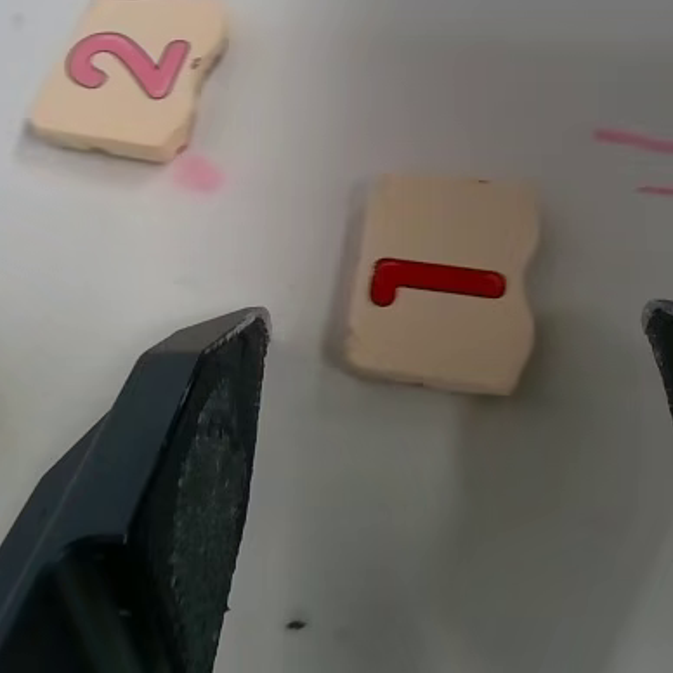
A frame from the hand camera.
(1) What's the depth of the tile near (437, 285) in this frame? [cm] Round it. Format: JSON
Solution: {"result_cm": 11}
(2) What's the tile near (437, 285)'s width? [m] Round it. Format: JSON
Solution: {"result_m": 0.03}
